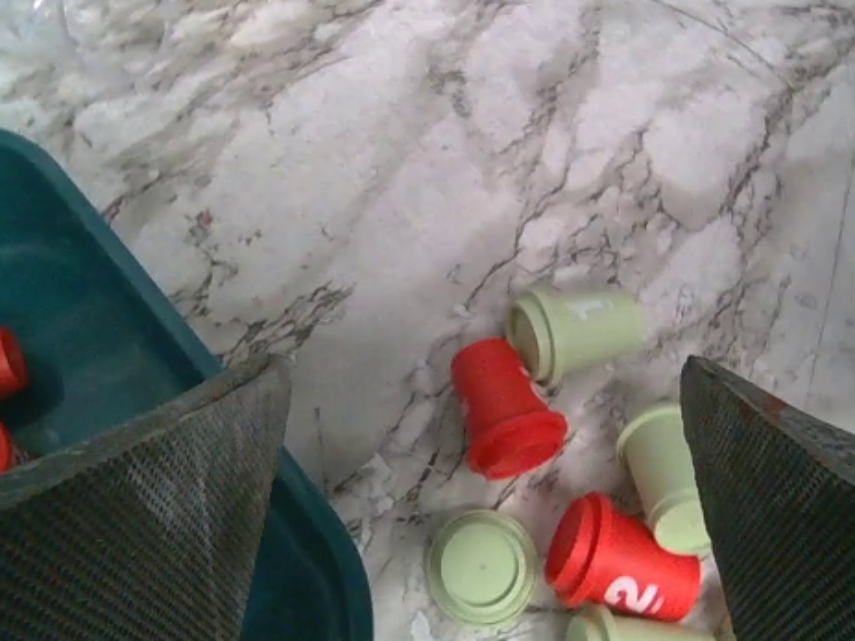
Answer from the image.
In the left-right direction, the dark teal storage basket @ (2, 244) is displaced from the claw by 0.18 m to the left.
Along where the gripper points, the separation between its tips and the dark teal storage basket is 0.11 m.
